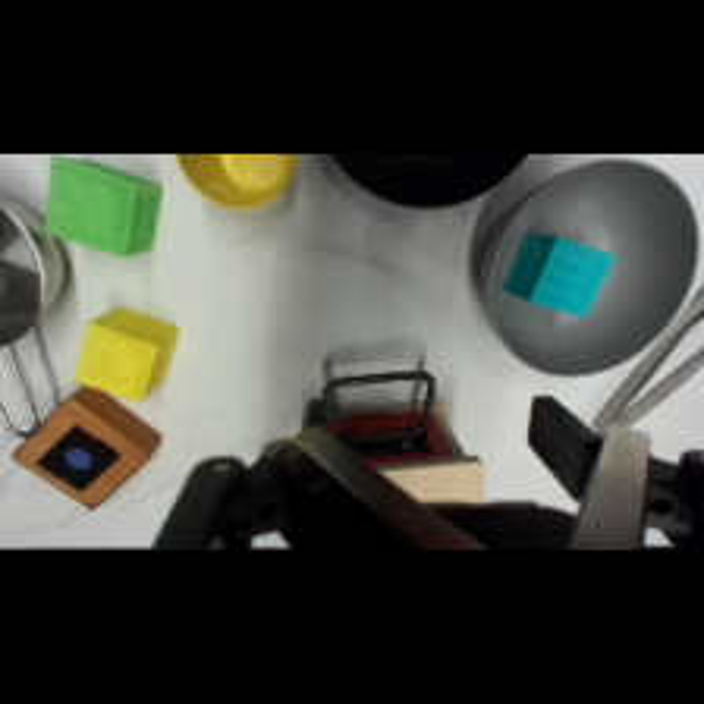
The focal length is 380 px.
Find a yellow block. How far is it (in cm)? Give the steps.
Location: (127, 353)
Opposite edges: (113, 391), (138, 317)
Span in pixels = √((138 − 113)² + (391 − 317)²) = 78 px
Actual span ≈ 6.8 cm
Depth = focal length × actual span / span in pixels = 380 × 6.8 / 78 = 33.1 cm
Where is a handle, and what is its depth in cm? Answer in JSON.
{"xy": [17, 378], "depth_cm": 33.3}
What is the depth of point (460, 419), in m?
0.426
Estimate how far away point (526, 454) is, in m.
0.449
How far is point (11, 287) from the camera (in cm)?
34.2
